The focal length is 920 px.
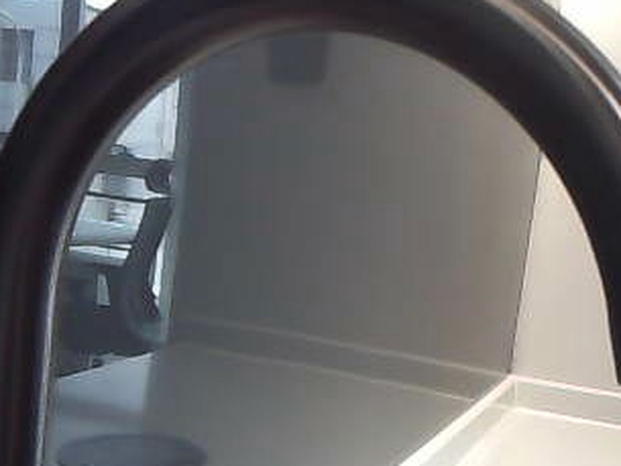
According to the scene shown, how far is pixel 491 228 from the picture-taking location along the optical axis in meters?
1.171

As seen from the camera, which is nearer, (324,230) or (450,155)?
(324,230)

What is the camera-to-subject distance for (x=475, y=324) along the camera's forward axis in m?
1.151

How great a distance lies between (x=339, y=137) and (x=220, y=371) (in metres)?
0.220

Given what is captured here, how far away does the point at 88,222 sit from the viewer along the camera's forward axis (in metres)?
0.458

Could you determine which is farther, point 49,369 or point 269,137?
point 269,137

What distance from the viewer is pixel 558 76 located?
0.198 meters

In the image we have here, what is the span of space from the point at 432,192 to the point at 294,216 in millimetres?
309

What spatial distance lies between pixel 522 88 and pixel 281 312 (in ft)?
1.518

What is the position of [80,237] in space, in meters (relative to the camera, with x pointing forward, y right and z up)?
(0.452, -0.105, -0.003)

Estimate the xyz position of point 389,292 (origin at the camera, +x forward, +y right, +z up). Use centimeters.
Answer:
(85.1, 7.2, -5.4)

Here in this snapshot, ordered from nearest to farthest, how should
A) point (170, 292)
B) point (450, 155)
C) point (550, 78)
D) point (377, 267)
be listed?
point (550, 78), point (170, 292), point (377, 267), point (450, 155)

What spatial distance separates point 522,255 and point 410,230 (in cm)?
52.9

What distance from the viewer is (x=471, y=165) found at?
3.446ft

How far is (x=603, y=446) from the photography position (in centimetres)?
123.3

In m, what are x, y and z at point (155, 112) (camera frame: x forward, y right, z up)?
(0.499, -0.077, 0.060)

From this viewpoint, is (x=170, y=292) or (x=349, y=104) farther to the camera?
(x=349, y=104)

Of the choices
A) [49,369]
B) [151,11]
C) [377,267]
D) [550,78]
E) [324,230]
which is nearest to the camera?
[550,78]

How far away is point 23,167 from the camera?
269 millimetres

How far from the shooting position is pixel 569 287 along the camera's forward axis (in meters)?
1.356

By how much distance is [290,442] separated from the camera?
0.686 metres

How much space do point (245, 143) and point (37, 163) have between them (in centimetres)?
32.2

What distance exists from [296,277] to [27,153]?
40.8cm
